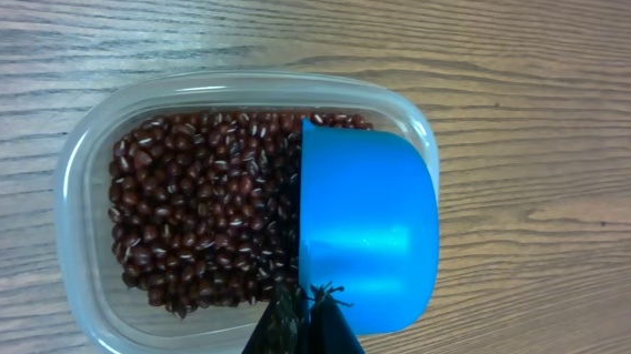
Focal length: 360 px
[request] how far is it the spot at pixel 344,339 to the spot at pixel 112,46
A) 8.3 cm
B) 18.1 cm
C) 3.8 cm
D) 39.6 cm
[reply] B)
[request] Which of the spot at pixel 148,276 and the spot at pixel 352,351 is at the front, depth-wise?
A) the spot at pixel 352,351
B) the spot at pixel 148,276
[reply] A)
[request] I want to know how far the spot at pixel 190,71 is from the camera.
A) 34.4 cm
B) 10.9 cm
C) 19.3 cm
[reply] C)
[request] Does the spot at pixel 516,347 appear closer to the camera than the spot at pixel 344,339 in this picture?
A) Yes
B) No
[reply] B)
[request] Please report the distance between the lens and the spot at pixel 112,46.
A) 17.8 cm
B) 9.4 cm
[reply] A)
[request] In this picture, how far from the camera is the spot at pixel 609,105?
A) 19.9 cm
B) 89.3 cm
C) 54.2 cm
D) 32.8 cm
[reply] D)
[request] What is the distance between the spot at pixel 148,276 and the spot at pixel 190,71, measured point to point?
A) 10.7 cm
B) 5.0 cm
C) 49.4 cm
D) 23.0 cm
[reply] A)
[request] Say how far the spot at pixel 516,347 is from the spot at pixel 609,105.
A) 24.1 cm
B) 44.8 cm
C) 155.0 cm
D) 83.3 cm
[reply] A)
